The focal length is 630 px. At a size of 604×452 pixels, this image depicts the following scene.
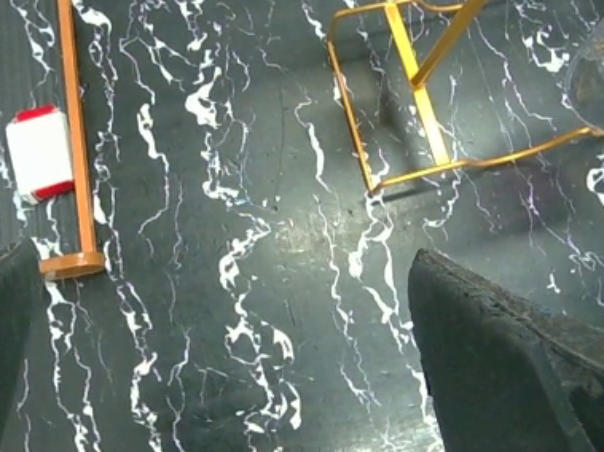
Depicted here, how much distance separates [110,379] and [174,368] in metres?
0.05

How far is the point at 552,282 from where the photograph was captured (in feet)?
1.76

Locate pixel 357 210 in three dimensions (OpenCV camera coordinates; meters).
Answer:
(0.046, -0.014, 0.541)

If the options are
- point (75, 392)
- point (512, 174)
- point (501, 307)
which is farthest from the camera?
point (512, 174)

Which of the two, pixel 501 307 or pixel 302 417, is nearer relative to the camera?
pixel 501 307

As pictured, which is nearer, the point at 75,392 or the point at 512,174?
the point at 75,392

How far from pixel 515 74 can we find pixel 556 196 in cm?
11.4

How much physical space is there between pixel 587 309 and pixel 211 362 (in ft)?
1.00

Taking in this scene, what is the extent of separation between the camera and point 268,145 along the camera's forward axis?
548mm

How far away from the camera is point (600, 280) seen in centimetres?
54.0

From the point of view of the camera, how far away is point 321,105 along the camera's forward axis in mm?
556

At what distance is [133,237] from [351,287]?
0.19 meters

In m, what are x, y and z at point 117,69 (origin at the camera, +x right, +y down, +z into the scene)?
(-0.170, -0.145, 0.555)

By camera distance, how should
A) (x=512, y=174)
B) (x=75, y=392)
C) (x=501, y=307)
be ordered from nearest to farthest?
1. (x=501, y=307)
2. (x=75, y=392)
3. (x=512, y=174)

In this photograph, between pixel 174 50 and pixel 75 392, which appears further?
pixel 174 50

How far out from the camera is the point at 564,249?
54.3 centimetres

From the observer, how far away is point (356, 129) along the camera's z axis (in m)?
0.55

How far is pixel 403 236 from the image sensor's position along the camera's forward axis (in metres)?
0.54

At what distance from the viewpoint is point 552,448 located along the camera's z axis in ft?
0.29

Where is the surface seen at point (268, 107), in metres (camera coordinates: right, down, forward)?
(-0.030, -0.106, 0.554)

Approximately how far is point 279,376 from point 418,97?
251mm

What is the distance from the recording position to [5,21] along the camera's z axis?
1.829 feet

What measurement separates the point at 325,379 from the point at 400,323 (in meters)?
0.08
